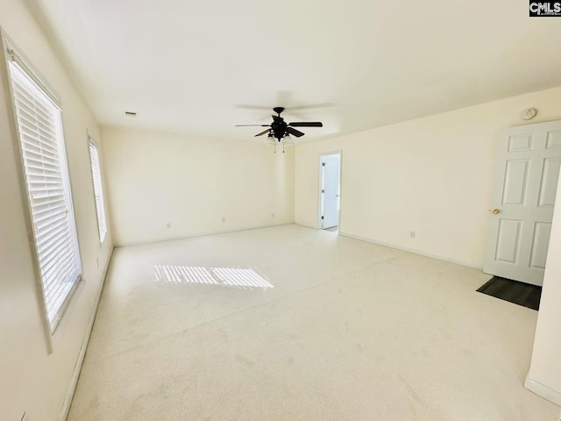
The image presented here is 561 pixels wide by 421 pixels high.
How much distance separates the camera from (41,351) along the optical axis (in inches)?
43.4

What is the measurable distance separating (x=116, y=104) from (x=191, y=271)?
2.44 metres

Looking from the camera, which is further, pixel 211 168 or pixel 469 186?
pixel 211 168

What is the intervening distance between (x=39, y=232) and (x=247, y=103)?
8.00 ft

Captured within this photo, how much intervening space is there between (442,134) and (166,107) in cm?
402

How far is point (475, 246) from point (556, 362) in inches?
90.2

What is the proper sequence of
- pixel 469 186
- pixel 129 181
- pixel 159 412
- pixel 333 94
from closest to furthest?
1. pixel 159 412
2. pixel 333 94
3. pixel 469 186
4. pixel 129 181

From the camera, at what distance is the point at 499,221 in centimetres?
302

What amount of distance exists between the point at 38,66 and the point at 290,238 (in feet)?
14.3

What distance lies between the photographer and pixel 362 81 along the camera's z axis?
2.36 m

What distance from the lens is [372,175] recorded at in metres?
4.57

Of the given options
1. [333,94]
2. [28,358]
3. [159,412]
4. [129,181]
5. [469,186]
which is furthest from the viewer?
[129,181]

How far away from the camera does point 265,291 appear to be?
107 inches

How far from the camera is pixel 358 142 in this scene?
476 cm

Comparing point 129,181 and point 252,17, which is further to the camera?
point 129,181

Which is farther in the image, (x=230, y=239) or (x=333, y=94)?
(x=230, y=239)

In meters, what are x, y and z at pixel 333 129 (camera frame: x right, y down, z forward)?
(1.03, -1.57, 4.49)

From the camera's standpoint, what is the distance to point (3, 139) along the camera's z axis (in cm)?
96

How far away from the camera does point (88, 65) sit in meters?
2.02

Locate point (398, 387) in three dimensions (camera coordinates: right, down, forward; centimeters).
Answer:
(75, 113, 148)

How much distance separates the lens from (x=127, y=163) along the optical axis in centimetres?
435

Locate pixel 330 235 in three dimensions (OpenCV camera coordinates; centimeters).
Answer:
(115, 58, 538)

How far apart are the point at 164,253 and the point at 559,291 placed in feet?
15.1
